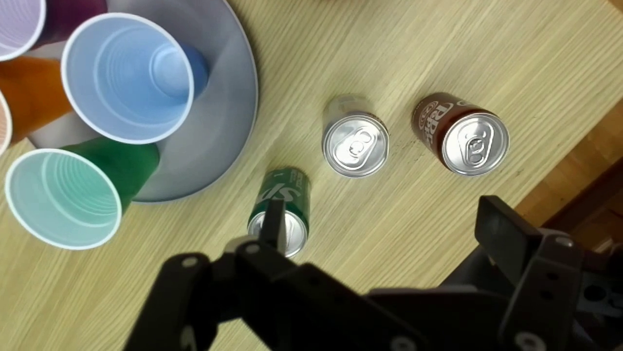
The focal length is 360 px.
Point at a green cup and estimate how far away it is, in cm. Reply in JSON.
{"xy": [74, 184], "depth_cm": 33.8}
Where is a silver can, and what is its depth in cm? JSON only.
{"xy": [356, 135], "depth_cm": 29.0}
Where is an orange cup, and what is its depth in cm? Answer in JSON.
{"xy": [37, 104], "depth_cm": 30.9}
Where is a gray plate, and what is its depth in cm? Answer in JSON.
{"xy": [202, 149], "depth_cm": 40.3}
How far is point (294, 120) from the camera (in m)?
0.394
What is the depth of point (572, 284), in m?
0.091
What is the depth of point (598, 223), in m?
1.040
